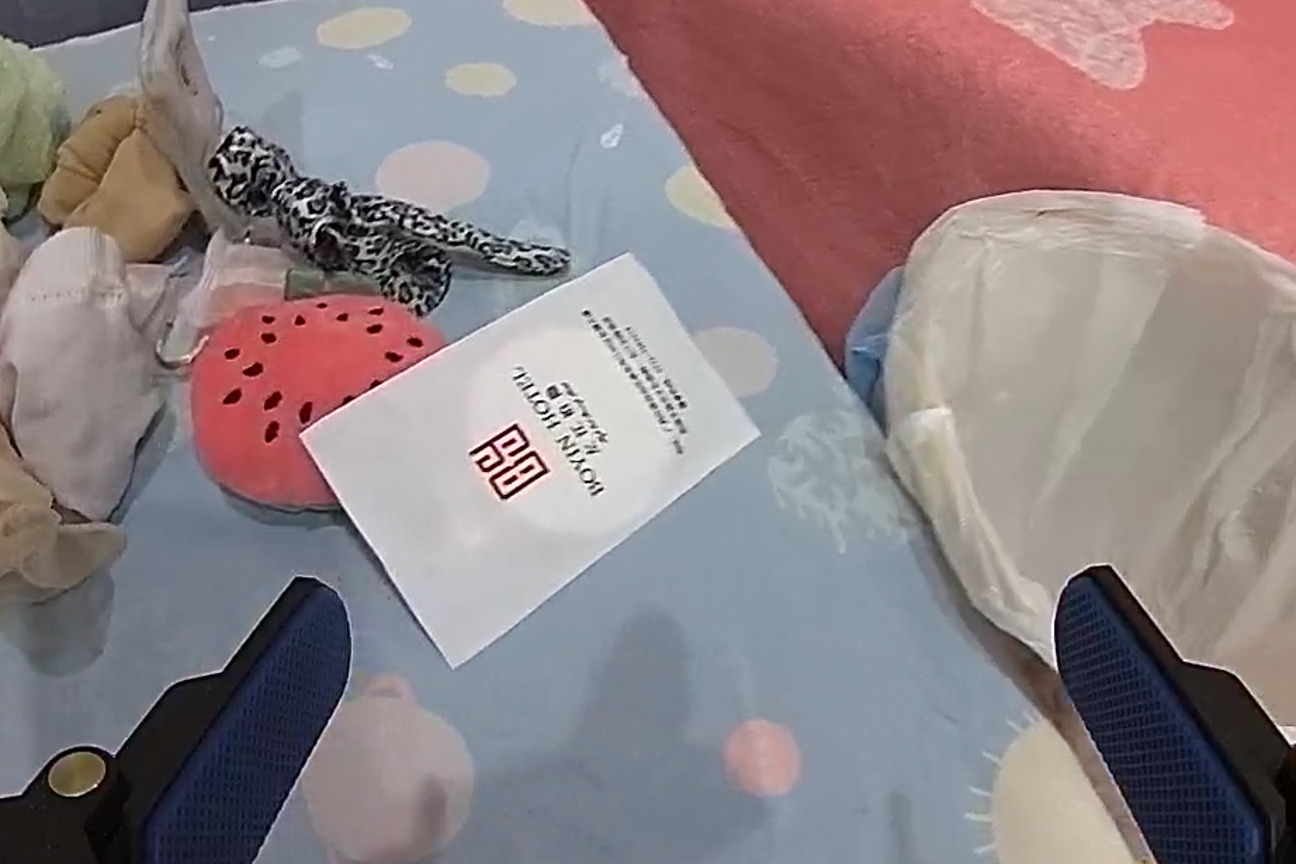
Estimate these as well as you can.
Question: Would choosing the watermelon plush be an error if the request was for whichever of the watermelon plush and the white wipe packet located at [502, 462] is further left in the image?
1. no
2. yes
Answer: 1.

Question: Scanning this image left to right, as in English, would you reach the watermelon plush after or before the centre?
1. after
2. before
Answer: 2.

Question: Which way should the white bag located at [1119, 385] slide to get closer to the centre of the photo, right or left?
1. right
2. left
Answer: 2.

